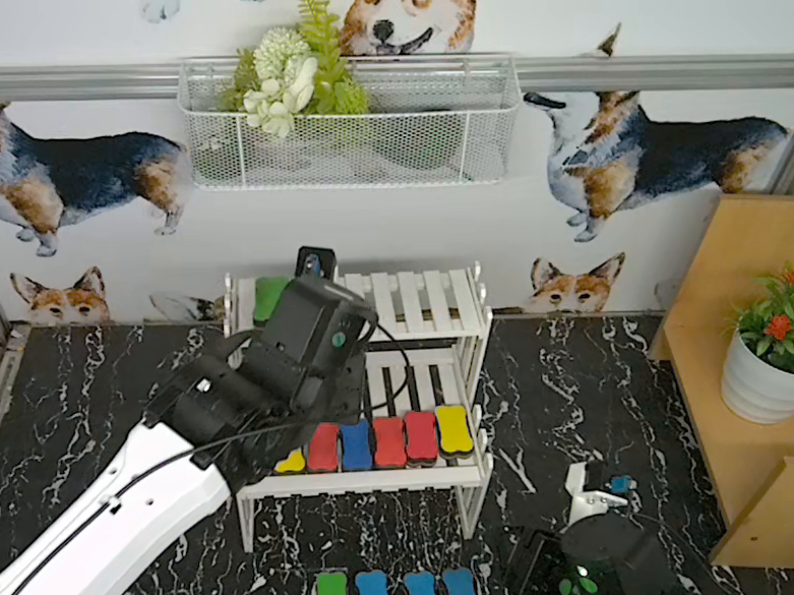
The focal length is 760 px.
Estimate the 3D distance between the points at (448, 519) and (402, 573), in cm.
10.5
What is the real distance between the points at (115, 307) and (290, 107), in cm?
56.7
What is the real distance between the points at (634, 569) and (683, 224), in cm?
77.6
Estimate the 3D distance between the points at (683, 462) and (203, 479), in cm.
83.3
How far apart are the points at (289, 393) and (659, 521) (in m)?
0.691
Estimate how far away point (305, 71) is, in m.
0.794
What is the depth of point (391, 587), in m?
0.946
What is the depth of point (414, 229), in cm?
114.2
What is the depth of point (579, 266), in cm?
122.1
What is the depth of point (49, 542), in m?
0.451
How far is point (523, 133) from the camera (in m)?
1.005
